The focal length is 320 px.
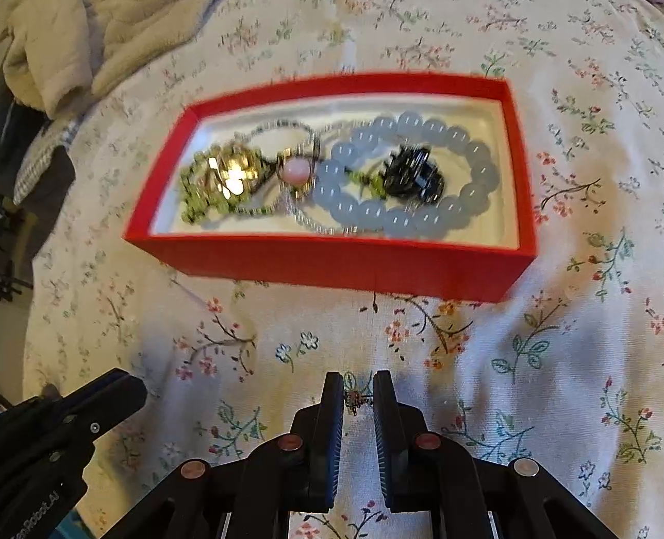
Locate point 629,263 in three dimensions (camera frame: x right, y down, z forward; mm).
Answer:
(150, -8, 109)

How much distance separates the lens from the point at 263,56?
255mm

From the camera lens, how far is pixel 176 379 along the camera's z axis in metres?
0.161

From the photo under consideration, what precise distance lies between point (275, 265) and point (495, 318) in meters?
0.101

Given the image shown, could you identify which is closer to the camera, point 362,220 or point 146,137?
point 362,220

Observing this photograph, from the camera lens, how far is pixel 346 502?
0.115m

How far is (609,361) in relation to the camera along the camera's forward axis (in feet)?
0.333

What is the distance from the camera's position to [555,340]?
114 millimetres

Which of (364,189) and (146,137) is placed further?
(146,137)

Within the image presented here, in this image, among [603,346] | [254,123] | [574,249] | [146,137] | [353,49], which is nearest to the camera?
[603,346]

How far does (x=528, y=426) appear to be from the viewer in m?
0.106

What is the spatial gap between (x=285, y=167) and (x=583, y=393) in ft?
0.552

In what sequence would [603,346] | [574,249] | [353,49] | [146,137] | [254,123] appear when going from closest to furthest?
[603,346] < [574,249] < [254,123] < [353,49] < [146,137]

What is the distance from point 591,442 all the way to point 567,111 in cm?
20.4

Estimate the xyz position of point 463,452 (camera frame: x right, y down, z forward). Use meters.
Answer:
(0.034, 0.047, 0.068)

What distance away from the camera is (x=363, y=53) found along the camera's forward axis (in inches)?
8.45

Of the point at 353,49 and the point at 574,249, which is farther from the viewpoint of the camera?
the point at 353,49

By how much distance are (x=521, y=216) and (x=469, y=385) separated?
75mm

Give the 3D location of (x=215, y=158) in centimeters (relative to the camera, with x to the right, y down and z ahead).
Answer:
(-6.2, -6.0, 15.4)

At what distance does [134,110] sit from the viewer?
0.347 m

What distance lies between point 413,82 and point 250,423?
0.607 feet

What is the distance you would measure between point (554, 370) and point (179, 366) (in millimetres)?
196

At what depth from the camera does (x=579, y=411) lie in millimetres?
100
